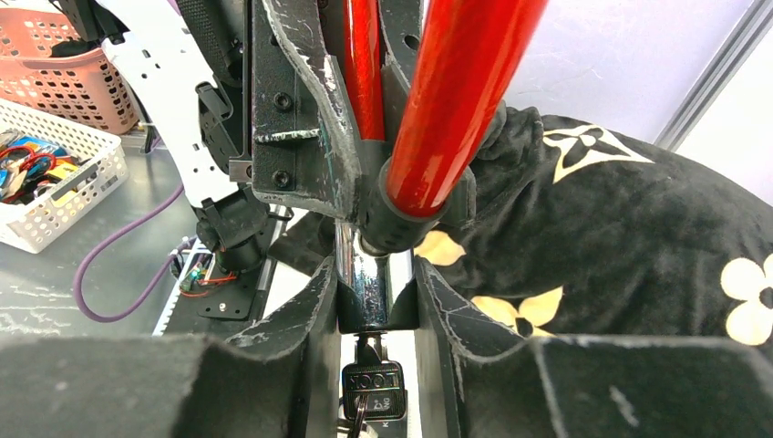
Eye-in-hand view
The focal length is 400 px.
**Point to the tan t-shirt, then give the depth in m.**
not in this picture

**Where in the image do you see the key, and how far from the camera (in m)?**
(372, 388), 0.112 m

